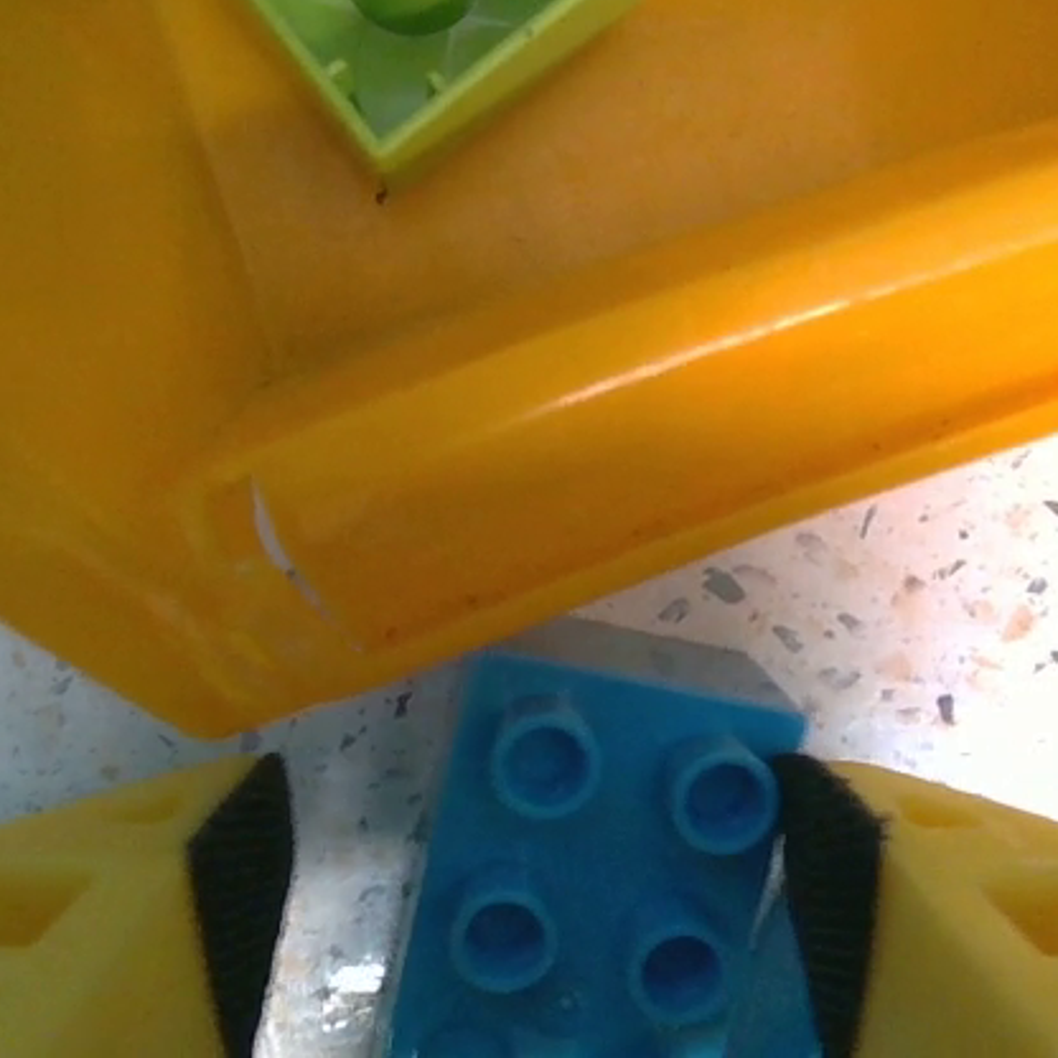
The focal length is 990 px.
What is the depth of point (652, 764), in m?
0.091
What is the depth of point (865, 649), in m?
0.109
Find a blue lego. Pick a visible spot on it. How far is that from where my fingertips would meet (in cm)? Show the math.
Where the fingertips would meet: at (537, 809), depth ≈ 9.3 cm
Blue lego: at (593, 906), depth ≈ 9.1 cm
Forward = object depth − fingertip depth = 9.1 − 9.3 = -0.2 cm
Right of the fingertips ≈ 0.5 cm
Down from the fingertips ≈ 0.8 cm
Distance = √(forward² + right² + down²) = √((-0.2)² + 0.5² + 0.8²) = 1.0 cm
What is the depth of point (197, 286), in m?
0.080
